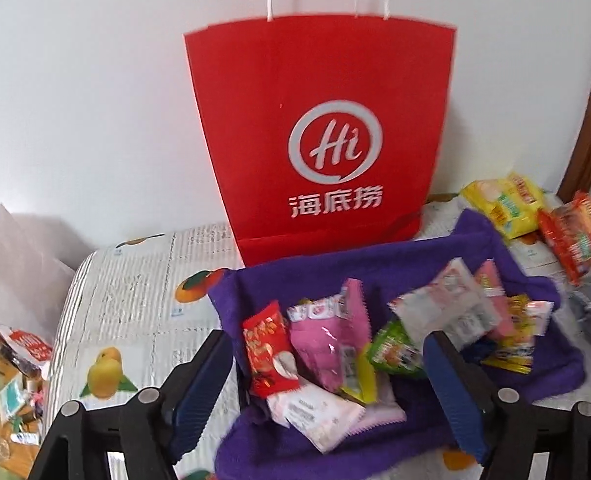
The estimated depth of the pink packet seen at (328,342) from the camera is 0.218 m.
Out of the surface at (412,432) and the tall red paper bag seen at (319,131), closest to the camera is the surface at (412,432).
Between the fruit-print cover seen at (128,307) and the purple cloth basket seen at (553,371), the object deeper in the scene is the fruit-print cover.
In the depth comparison of the surface at (488,221) and the red packet seen at (267,351), the closer one is the red packet seen at (267,351).
The surface at (438,427) has a depth from the camera of 0.183 m.
The range from the camera to the surface at (363,116) is 0.240 m.
